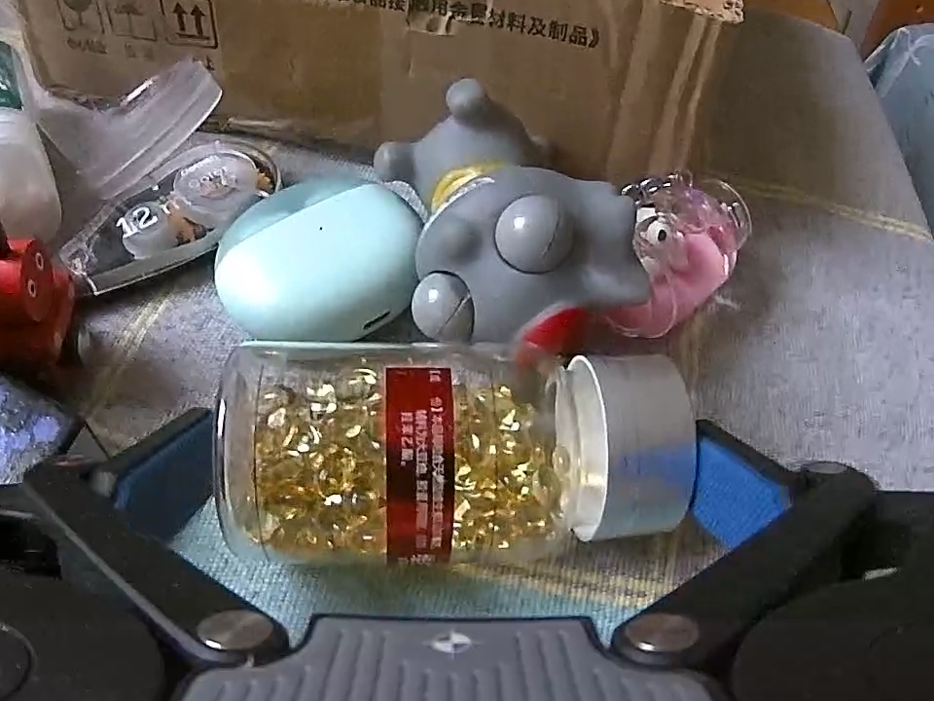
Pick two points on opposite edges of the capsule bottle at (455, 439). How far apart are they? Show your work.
Physical size ≈ 4.3 cm
Edges: (454, 562), (456, 346)
Size in the image = √((456 - 454)² + (562 - 346)²) = 216 px
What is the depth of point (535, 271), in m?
0.156
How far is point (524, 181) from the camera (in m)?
0.165
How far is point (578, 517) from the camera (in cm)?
13.4
